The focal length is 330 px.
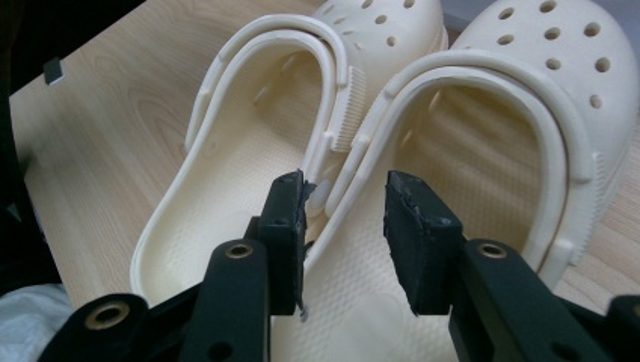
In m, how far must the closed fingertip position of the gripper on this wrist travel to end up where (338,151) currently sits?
0.04

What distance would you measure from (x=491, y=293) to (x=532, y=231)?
2.78 inches

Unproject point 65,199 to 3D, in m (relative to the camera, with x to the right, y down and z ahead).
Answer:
(-0.215, 0.016, 0.276)

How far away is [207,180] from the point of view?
0.674ft

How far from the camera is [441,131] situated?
215 mm

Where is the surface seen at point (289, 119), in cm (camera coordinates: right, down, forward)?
(-2.1, -4.3, 23.1)

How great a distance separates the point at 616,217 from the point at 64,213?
37.8 cm

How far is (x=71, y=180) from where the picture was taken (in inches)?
11.26

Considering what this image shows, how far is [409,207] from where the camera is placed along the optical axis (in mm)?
80

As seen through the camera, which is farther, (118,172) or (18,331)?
(118,172)

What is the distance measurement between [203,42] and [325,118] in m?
0.26

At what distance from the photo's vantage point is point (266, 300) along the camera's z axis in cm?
5.8

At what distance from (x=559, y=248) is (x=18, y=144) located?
45.1cm

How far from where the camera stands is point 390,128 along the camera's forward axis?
0.455 ft

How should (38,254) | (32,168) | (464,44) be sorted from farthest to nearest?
(32,168)
(38,254)
(464,44)

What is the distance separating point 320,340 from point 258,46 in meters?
0.16

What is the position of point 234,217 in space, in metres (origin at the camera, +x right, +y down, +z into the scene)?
(-0.054, 0.024, 0.208)

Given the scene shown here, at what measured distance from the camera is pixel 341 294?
0.597ft

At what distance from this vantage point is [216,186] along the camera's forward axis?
0.688ft

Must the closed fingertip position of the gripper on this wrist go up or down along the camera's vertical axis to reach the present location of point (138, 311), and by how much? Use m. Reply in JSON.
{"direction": "down", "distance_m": 0.017}

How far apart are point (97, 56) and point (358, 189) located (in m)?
0.40

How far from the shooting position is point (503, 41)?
0.17 metres

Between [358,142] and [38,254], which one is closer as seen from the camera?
[358,142]

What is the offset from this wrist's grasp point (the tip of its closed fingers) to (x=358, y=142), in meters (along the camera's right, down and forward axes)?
(0.008, -0.023, 0.030)

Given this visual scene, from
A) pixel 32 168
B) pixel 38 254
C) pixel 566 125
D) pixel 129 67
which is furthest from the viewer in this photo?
pixel 129 67

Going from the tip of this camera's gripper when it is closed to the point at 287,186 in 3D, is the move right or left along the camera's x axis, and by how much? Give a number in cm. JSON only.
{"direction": "left", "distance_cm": 1.8}

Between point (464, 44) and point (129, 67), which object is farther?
point (129, 67)
